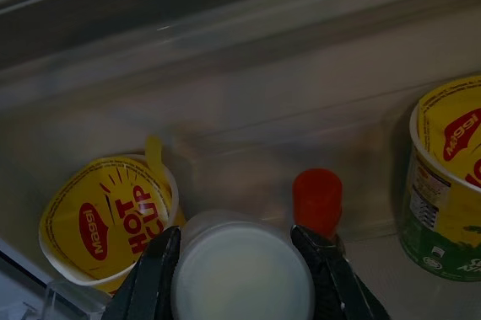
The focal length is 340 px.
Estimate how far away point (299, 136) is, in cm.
20.5
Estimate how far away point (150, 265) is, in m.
0.084
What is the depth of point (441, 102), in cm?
18.1
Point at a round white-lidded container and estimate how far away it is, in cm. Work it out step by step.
Location: (243, 290)
Opposite edges: (173, 279), (313, 307)
Apparent span = √((313 − 173)² + (307 − 279)²) = 143 px
Actual span ≈ 3.5 cm
Depth = focal length × actual span ÷ apparent span = 340 × 3.5 ÷ 143 = 8.3 cm
